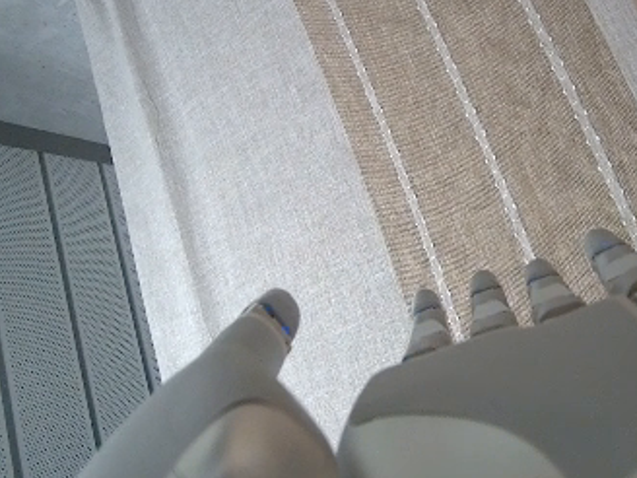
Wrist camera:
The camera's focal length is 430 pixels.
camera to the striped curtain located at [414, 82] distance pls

~51.7 cm

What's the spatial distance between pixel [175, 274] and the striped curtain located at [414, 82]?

~44.9 cm

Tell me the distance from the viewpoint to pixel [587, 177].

~40.7 cm

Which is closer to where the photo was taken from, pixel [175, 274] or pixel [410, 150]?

pixel [410, 150]

